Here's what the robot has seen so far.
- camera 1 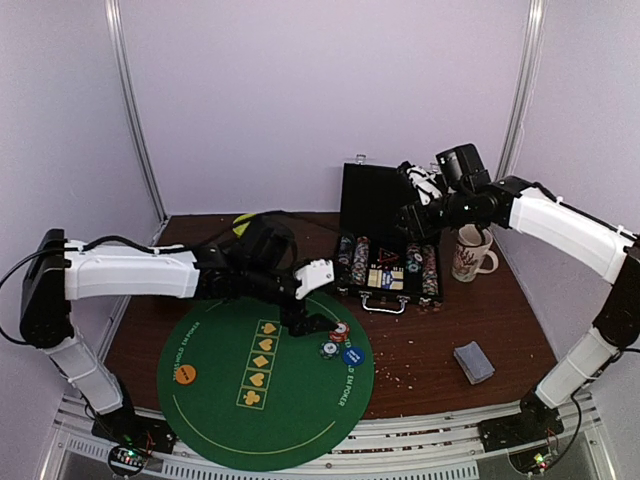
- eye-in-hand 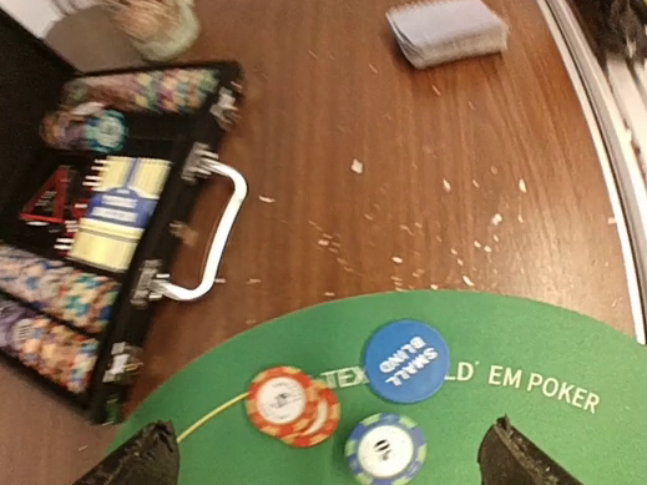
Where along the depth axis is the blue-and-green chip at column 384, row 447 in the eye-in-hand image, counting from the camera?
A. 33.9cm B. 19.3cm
B
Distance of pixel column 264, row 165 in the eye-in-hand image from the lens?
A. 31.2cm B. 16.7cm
A
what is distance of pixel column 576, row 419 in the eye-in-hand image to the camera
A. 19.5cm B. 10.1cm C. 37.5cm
A
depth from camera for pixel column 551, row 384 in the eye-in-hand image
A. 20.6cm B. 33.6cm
A
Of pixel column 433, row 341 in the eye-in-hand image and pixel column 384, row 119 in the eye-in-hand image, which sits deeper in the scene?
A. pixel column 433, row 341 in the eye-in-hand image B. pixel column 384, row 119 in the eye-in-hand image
B
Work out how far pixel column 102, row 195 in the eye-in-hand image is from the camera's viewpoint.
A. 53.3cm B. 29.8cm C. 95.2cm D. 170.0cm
B
